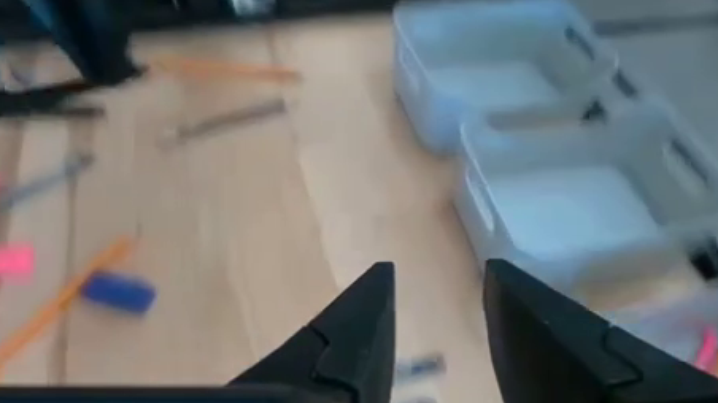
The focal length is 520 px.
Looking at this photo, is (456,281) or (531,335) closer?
(531,335)

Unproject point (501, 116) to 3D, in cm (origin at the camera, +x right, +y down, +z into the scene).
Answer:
(13.0, -7.8, 46.2)

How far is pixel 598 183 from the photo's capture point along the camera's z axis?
0.47 meters

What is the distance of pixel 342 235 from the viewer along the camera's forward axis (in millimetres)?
428

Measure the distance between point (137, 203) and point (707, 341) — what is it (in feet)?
1.52

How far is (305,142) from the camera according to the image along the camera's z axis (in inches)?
19.42

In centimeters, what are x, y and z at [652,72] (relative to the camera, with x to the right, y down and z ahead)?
(120.6, -53.2, 202.9)

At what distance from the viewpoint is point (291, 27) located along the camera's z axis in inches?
24.13

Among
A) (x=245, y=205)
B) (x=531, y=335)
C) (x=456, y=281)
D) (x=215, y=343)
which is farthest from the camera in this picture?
(x=245, y=205)

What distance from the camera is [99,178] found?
17.83 inches

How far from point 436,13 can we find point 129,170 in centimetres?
32.8

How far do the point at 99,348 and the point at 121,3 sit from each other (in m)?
0.23

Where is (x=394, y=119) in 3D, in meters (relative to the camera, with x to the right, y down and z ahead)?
(0.037, -0.083, 0.521)

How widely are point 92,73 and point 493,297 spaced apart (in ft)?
0.94

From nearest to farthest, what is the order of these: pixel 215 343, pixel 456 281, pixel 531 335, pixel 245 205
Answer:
1. pixel 531 335
2. pixel 215 343
3. pixel 456 281
4. pixel 245 205

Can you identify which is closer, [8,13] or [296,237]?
[296,237]

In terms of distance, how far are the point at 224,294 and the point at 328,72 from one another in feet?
0.93

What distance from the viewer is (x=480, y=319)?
15.18 inches

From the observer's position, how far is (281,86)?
54.4 cm

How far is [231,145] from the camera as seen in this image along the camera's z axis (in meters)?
0.49

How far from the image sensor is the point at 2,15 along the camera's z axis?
564 millimetres

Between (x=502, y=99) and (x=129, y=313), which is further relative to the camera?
(x=502, y=99)

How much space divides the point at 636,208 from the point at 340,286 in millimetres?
281
